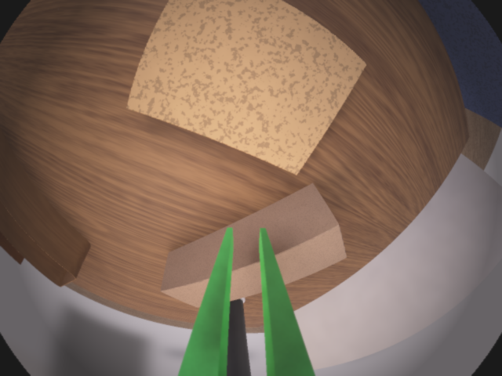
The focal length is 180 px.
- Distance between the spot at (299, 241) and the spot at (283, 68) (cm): 14
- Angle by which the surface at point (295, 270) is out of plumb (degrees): 90
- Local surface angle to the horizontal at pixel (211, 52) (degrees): 0
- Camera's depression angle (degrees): 55
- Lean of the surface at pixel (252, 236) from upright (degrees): 0
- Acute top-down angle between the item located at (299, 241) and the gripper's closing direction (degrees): 31
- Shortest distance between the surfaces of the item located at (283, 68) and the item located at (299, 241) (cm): 4
